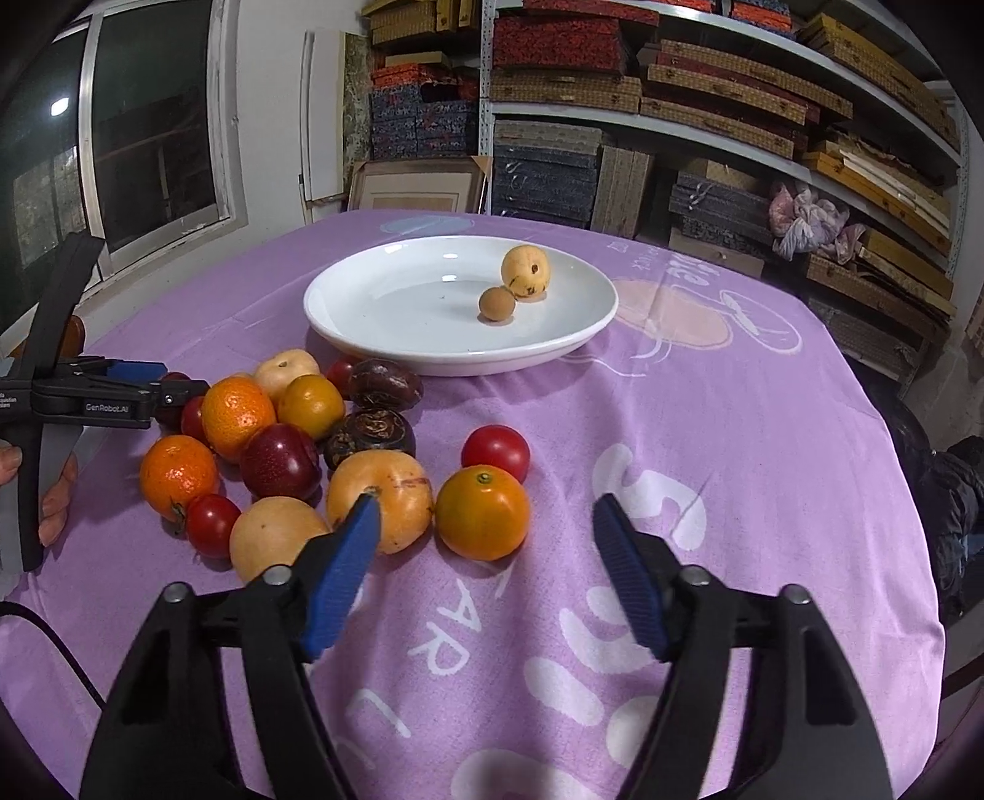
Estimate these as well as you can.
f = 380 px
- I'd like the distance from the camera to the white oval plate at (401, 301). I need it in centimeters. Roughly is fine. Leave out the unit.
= 32
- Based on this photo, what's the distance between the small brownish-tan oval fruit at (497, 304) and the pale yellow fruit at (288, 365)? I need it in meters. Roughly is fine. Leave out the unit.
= 0.16
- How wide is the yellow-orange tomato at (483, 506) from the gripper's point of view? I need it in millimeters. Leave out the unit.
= 37
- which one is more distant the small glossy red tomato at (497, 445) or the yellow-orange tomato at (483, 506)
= small glossy red tomato
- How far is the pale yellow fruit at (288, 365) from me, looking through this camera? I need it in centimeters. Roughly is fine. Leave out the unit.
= 21
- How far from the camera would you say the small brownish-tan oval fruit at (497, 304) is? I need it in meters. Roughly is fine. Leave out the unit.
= 0.28
